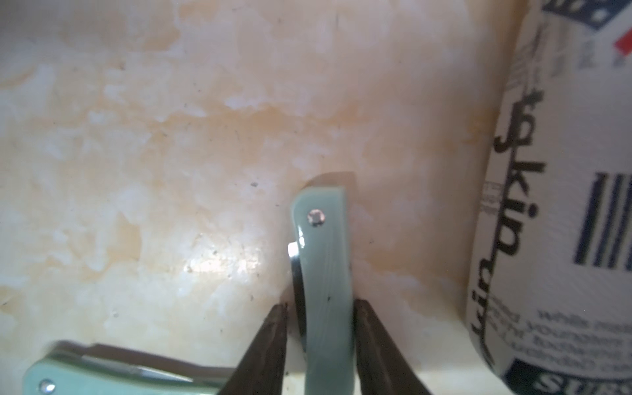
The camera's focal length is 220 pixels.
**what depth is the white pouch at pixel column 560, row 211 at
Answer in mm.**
61 millimetres

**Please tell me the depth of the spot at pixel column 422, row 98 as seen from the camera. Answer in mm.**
86 millimetres

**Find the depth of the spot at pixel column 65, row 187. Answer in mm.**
91 millimetres

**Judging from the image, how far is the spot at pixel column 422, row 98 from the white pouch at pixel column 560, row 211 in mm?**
54 millimetres

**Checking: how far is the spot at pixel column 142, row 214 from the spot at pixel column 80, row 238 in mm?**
29 millimetres

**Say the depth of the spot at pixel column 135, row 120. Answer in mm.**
88 millimetres

